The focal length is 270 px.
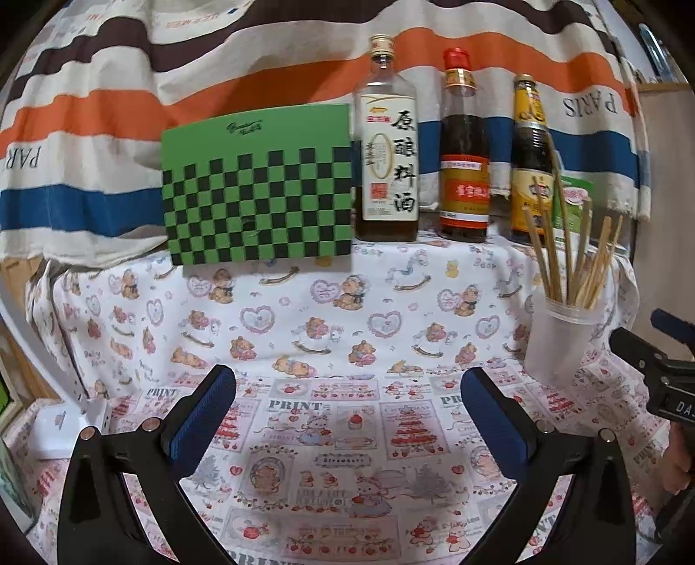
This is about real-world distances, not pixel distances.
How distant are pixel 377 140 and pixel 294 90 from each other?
0.151 metres

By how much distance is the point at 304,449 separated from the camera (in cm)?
19.4

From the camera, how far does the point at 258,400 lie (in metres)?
0.253

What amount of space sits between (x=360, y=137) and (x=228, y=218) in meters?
0.156

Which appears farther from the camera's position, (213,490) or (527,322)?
(527,322)

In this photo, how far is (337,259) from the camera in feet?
0.823

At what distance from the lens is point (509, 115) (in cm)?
24.9

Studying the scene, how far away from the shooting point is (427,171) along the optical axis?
11.39 inches

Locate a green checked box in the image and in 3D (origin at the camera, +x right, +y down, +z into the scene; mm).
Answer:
(259, 187), at (-72, -85, 201)

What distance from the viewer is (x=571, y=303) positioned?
20.6cm

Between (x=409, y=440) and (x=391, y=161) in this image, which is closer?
(x=409, y=440)

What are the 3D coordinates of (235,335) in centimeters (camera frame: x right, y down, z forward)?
(-11.9, 4.9, 26.8)

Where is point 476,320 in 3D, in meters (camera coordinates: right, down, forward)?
(0.154, 0.036, 0.288)

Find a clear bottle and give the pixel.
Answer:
[387,148]

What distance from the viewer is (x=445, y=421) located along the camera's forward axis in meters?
0.218

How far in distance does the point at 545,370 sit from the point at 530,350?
0.118 feet

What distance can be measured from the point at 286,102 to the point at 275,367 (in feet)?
1.113

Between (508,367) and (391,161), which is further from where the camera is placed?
(508,367)

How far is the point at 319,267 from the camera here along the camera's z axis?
0.252 metres
